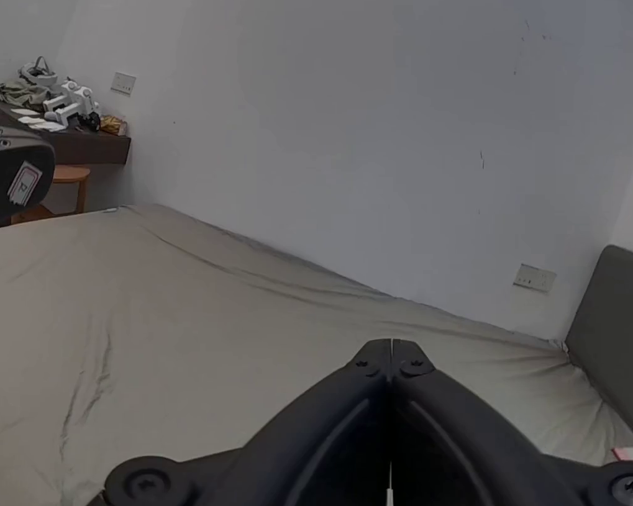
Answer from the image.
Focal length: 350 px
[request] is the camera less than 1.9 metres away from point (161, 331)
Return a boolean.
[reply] true
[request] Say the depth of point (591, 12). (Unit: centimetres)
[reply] 93.6 centimetres
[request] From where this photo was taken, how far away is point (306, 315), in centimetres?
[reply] 110.3 centimetres
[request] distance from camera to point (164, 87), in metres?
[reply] 1.529 metres
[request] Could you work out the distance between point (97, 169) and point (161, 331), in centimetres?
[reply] 141.9 centimetres
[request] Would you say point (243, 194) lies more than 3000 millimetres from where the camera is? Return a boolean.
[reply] false
